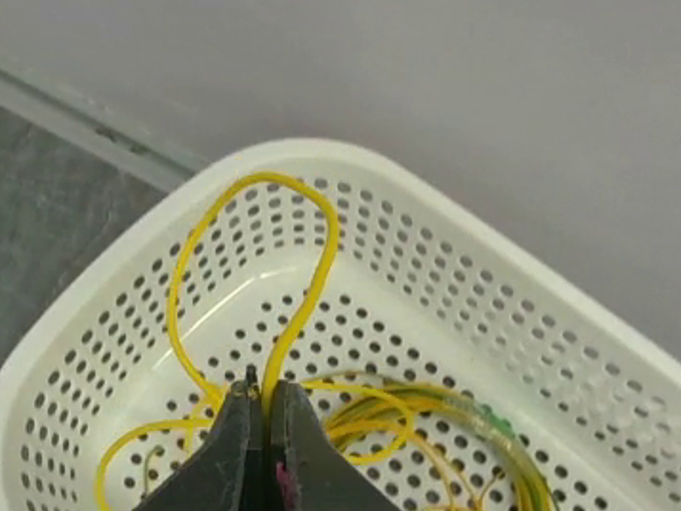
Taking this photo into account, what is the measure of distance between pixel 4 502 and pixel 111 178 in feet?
0.725

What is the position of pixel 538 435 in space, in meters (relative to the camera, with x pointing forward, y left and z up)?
(0.388, -0.102, -0.093)

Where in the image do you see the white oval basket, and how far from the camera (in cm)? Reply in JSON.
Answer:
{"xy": [56, 393], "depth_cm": 32.2}

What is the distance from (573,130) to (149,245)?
188 millimetres

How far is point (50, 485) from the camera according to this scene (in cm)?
31.4

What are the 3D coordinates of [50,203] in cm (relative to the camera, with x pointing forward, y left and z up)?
(43.5, 17.3, 3.1)

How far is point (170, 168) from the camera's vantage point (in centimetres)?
46.1

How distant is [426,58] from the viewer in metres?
0.320

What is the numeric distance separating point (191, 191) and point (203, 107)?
111 mm

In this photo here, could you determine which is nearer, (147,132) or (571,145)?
(571,145)

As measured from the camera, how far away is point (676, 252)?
34.0 centimetres

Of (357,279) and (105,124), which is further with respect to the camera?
(105,124)

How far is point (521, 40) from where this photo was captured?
288mm

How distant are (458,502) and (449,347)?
0.263 feet

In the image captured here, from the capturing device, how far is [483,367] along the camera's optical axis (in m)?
0.398

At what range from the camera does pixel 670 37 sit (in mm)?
257

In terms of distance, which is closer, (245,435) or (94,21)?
(245,435)

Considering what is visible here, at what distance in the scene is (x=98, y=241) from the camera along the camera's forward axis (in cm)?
42.7
